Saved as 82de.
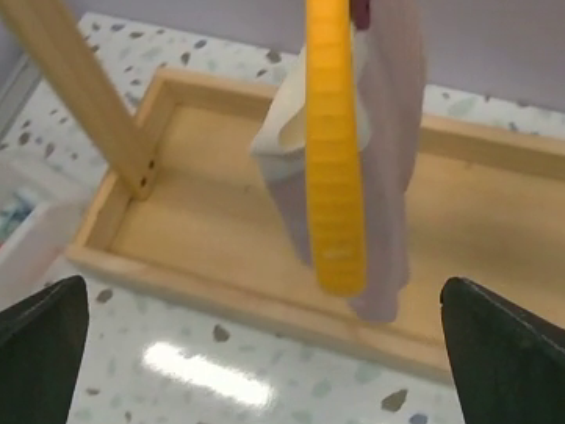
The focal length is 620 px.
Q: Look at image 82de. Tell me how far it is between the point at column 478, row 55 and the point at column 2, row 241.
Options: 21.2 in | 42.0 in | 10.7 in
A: 21.2 in
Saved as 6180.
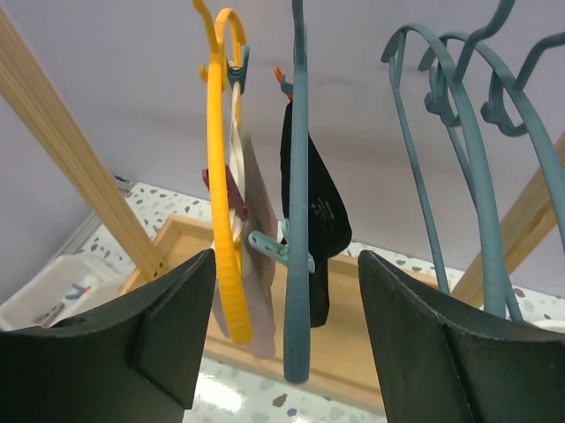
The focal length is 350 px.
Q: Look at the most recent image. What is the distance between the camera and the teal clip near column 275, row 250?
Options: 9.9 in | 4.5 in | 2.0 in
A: 9.9 in
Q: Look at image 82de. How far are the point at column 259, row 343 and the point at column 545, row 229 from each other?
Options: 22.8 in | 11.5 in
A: 11.5 in
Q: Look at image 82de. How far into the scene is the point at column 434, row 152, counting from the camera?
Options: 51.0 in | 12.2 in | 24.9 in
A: 24.9 in
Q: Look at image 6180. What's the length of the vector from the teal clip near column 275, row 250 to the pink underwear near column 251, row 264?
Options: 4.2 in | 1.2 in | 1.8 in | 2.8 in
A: 2.8 in
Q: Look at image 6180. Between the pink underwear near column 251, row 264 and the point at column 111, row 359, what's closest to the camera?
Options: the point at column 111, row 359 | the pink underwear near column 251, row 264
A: the point at column 111, row 359
